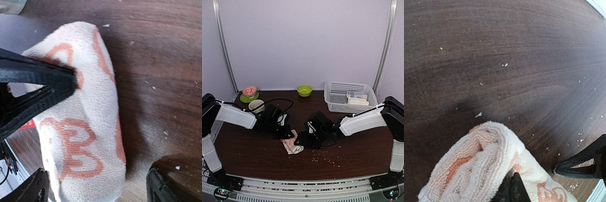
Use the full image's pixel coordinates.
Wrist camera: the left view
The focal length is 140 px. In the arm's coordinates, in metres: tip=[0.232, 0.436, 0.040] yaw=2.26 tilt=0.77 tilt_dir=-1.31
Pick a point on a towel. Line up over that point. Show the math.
Towel: pixel (84, 126)
Going straight down, the gripper lands at: (97, 176)
Error right in the picture ≈ -0.009 m
Error up in the picture ≈ 0.037 m
Picture right, in the arm's axes = (cos(yaw), sin(yaw)) = (cos(2.26), sin(2.26)) = (-0.636, 0.772)
Picture up, in the arm's axes = (-sin(yaw), cos(yaw)) = (-0.772, -0.636)
Move = error right × picture right + error up × picture up = -0.009 × (-0.636, 0.772) + 0.037 × (-0.772, -0.636) = (-0.023, -0.030) m
New position = tip + move = (0.232, 0.436) + (-0.023, -0.030) = (0.209, 0.406) m
Length of the move = √((-0.023)² + (-0.030)²) = 0.038 m
Lined up before moving (within 0.02 m)? 0.038 ≥ 0.02, so no
